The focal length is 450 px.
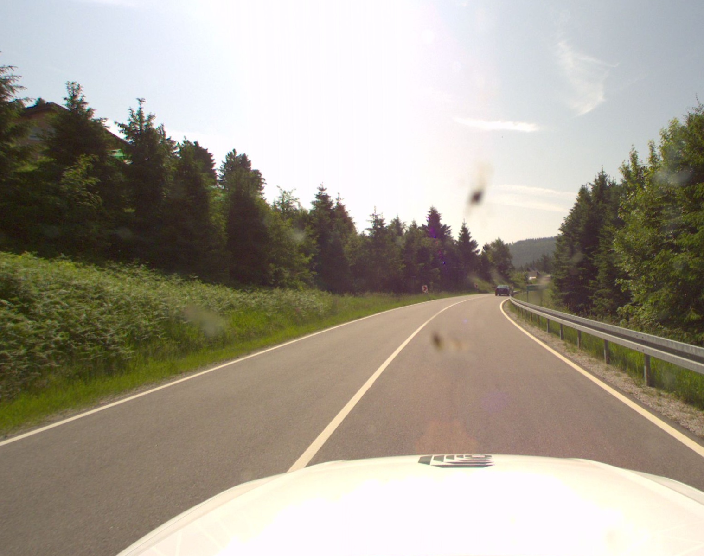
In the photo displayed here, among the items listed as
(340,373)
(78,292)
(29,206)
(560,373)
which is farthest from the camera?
(29,206)

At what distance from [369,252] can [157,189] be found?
25.0 metres

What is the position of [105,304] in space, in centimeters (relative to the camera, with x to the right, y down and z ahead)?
(-571, 65, 1246)

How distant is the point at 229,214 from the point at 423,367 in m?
20.3

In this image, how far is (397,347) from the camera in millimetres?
11131

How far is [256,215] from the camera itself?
85.9ft

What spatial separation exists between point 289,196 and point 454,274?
3565 cm

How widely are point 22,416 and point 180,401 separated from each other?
5.83 ft

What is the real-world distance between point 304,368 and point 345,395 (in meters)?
2.60

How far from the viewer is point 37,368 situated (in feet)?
31.0

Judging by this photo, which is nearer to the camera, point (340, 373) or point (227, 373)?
point (340, 373)

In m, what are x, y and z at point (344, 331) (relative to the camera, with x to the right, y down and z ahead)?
(-0.11, 1.87, 16.36)

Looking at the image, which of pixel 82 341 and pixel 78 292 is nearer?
pixel 82 341

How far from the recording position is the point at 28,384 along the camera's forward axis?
29.7 ft

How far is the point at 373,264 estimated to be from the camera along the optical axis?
155ft

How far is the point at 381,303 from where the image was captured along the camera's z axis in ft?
104

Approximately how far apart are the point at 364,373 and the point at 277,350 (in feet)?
15.3

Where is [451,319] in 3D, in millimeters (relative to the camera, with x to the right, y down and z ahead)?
(4501, 1804, 19382)

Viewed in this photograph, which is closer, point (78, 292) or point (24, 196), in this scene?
point (78, 292)

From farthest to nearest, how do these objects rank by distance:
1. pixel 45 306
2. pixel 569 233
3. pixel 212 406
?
pixel 569 233, pixel 45 306, pixel 212 406

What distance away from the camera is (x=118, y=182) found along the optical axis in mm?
22814

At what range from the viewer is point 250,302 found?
753 inches

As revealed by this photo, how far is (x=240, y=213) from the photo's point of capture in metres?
26.6
